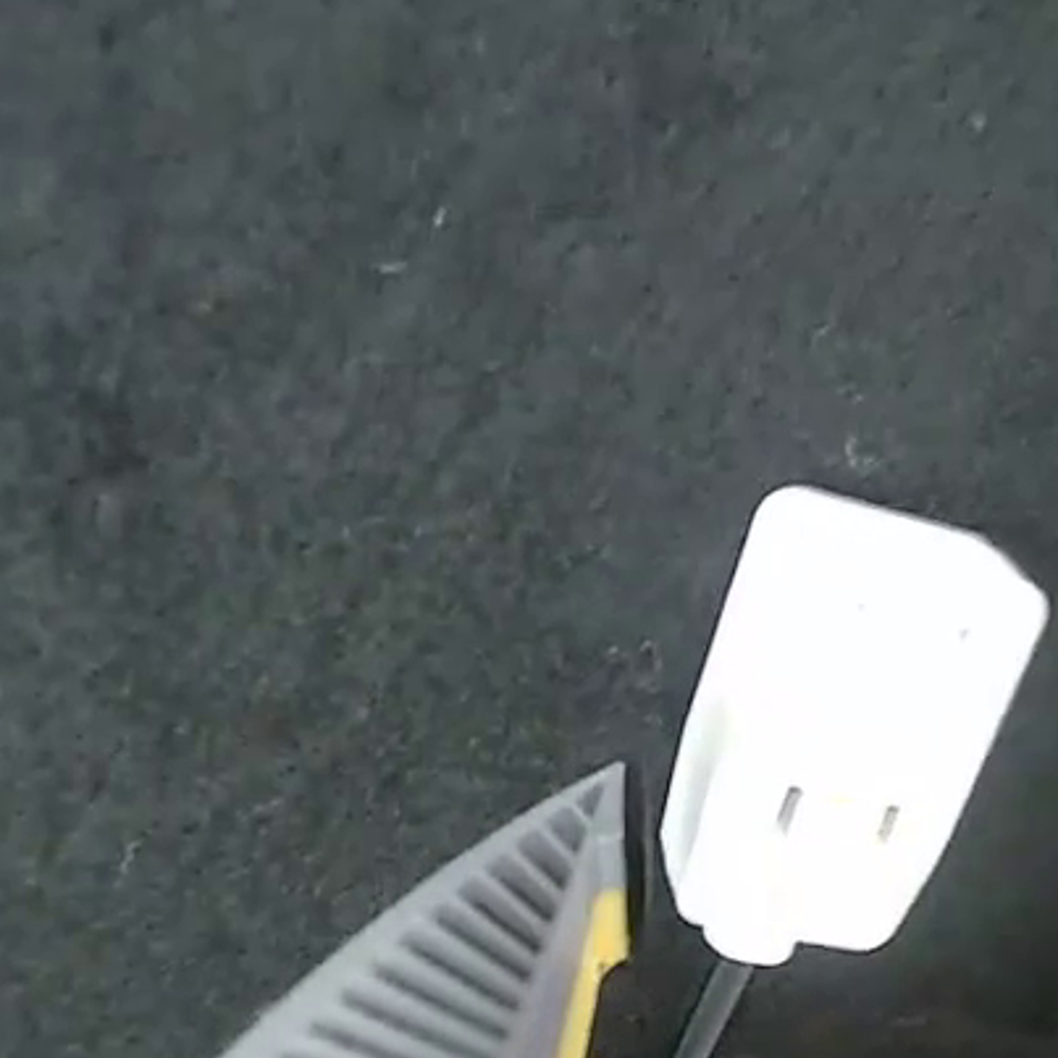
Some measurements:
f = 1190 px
Quick question, how long is the outlet socket at (851, 723)? [centimeters] -> 5.5 centimetres.
Hey, how wide's the outlet socket at (851, 723)? [centimeters] -> 3.4 centimetres.
